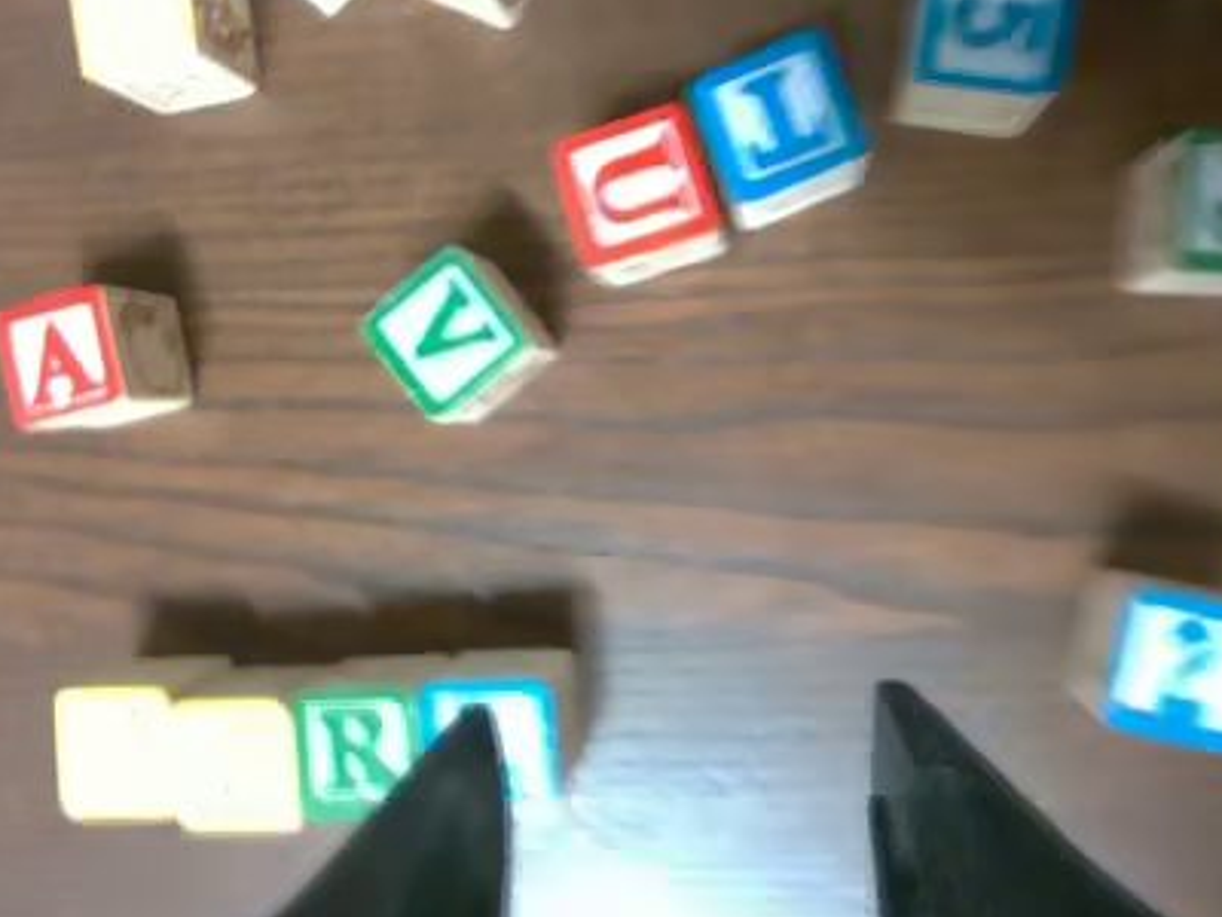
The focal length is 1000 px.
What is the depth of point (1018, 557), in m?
0.237
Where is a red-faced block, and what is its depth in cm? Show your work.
Position in the image: (90, 343)
Opposite edges: (80, 290), (107, 425)
Size in the image = sqrt((107 - 80)^2 + (425 - 290)^2) = 138 px
Actual size ≈ 3.3 cm
Depth = focal length * actual size / size in the image = 1000 * 3.3 / 138 = 23.9 cm
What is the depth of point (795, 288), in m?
0.243
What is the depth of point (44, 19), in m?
0.269
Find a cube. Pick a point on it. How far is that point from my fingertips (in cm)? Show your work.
Where the fingertips would meet: pixel (657, 781), depth ≈ 9.5 cm
Cube: pixel (163, 25), depth ≈ 23.2 cm
Ahead = object depth - fingertip depth = 23.2 - 9.5 = 13.7 cm
Right of the fingertips ≈ -11.7 cm
Down from the fingertips ≈ -12.7 cm
Straight-line distance = sqrt(ahead^2 + right^2 + down^2) = sqrt(13.7^2 + (-11.7)^2 + (-12.7)^2) = 22.0 cm
